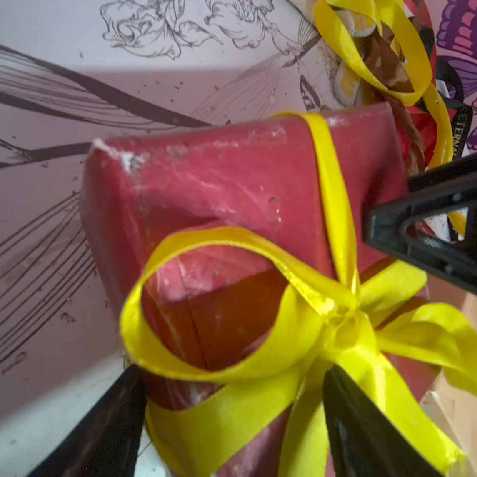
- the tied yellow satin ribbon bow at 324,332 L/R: Right
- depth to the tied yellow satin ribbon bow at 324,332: 9.0 cm
